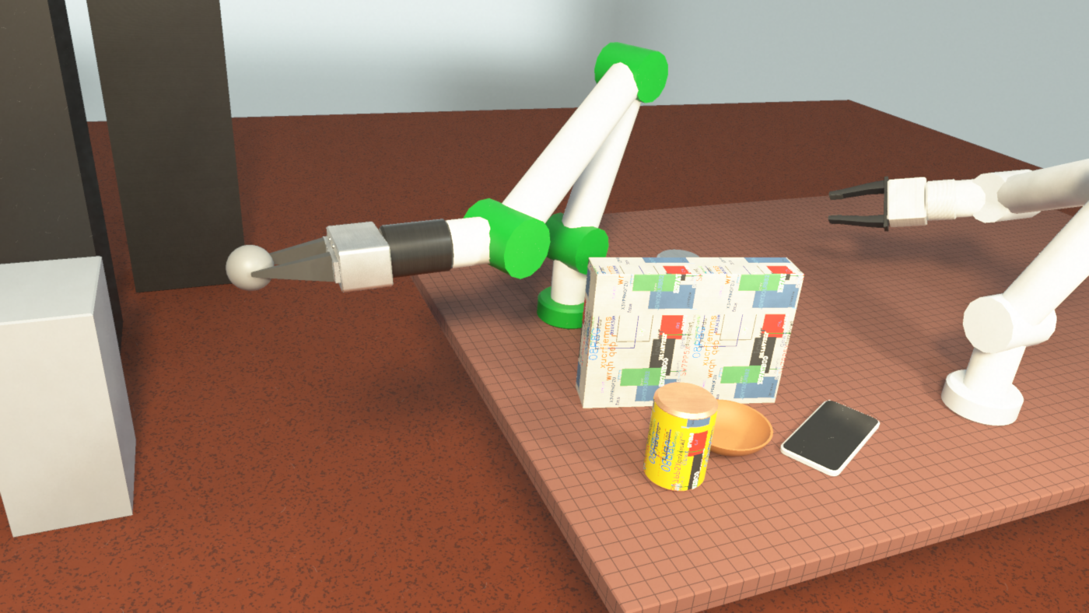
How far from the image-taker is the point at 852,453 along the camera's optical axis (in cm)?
105.6

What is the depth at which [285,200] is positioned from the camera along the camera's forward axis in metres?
3.872

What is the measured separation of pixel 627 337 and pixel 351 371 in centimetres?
167.5

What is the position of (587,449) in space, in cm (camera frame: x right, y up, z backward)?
(5.4, -17.8, -103.8)

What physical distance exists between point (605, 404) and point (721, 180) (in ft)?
12.157

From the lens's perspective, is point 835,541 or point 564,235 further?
point 564,235

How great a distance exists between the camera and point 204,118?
2.776m

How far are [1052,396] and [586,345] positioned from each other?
717 mm

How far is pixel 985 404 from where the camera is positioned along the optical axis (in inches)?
44.78

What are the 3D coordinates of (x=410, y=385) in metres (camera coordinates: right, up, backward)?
(-0.410, -0.241, -2.539)

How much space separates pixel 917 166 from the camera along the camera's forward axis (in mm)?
5153

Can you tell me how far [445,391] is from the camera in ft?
8.272

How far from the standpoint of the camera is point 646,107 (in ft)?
19.861

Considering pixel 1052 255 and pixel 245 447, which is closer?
pixel 1052 255

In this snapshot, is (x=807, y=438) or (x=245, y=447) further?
(x=245, y=447)

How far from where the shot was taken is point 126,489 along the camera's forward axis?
1918 millimetres

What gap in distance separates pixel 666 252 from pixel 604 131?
0.280m
